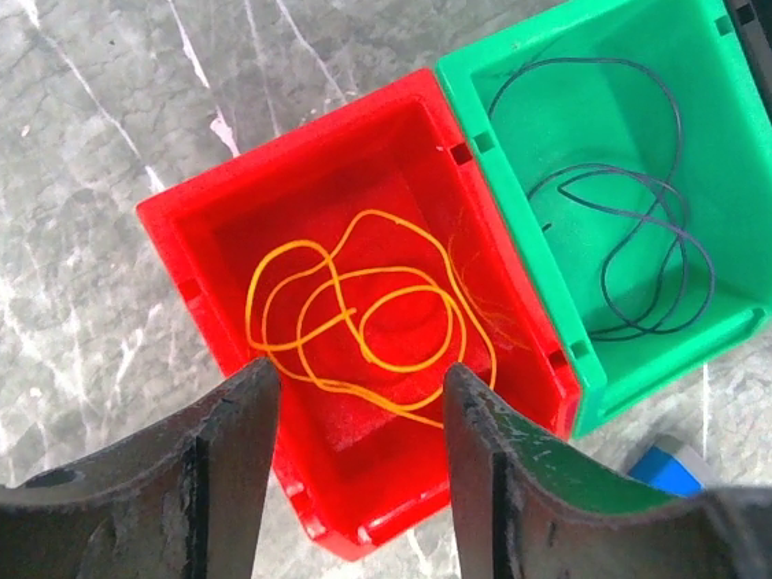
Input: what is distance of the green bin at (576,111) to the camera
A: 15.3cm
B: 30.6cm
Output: B
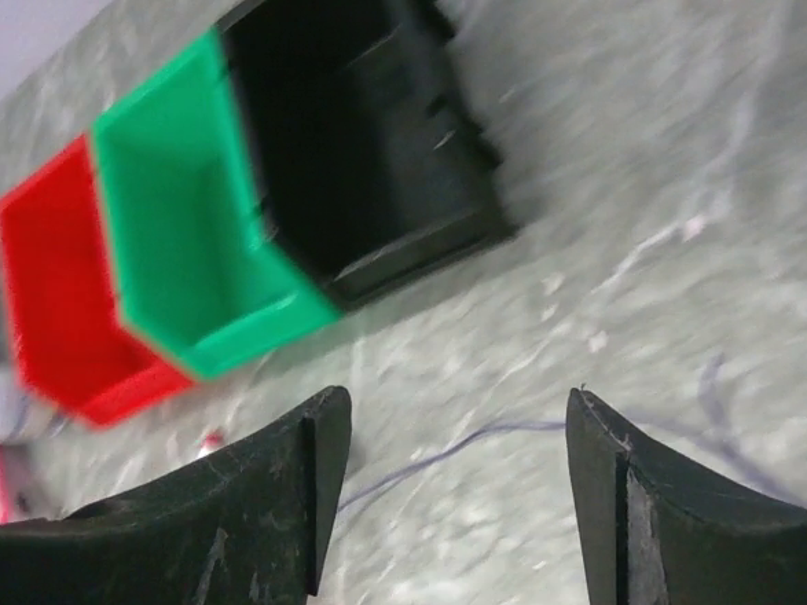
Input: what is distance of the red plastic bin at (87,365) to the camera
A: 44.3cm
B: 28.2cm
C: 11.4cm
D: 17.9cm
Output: A
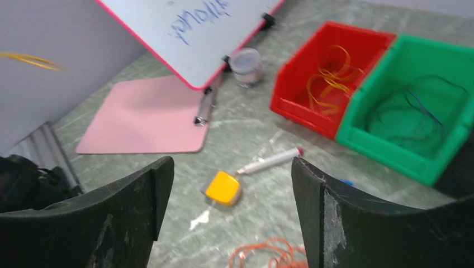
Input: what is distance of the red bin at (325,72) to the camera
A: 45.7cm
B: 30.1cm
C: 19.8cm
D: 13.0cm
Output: A
